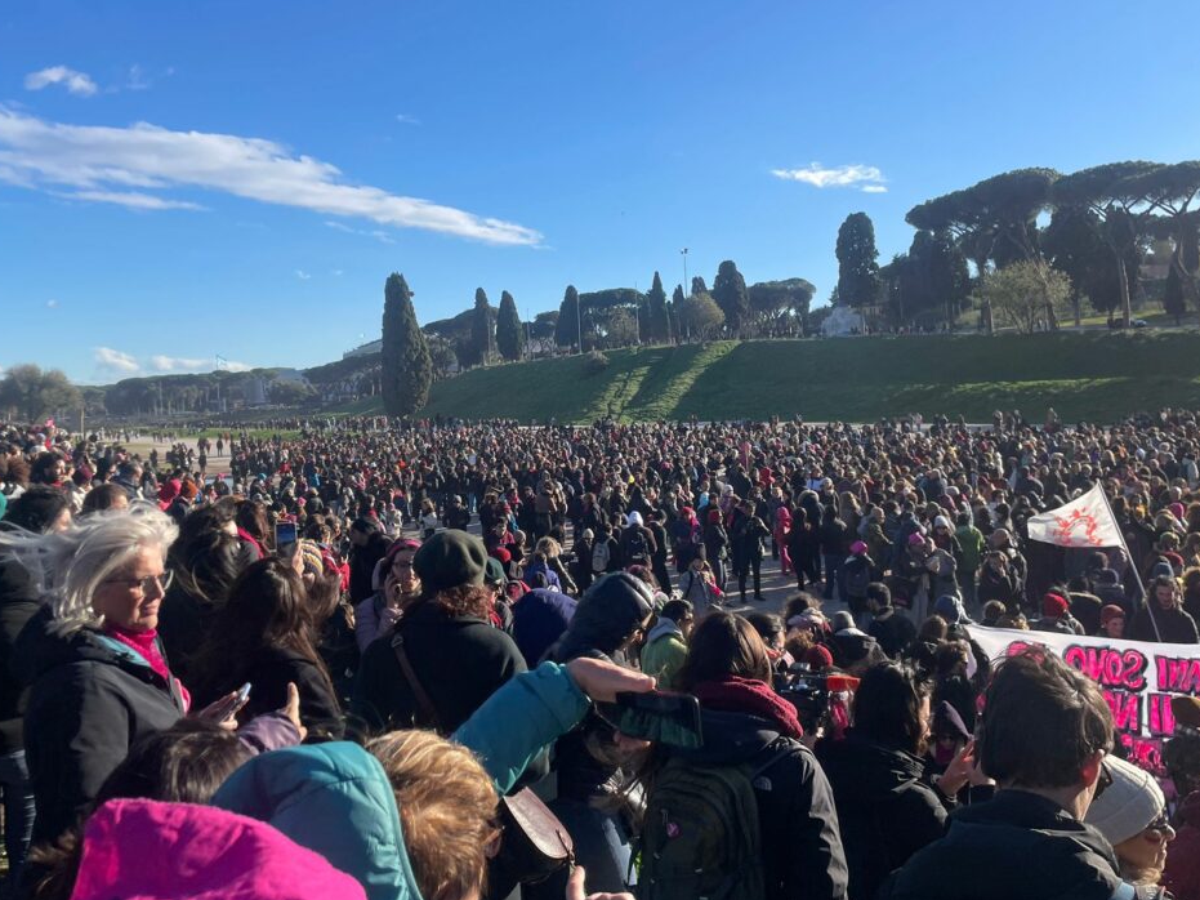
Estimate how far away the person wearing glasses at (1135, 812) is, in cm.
262.1
